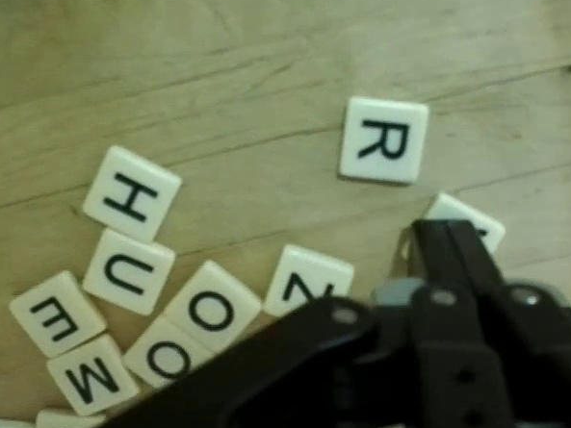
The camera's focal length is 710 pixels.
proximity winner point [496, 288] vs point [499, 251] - Point [496, 288]
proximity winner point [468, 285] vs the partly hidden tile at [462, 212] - Point [468, 285]
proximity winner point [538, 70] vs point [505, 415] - Point [505, 415]
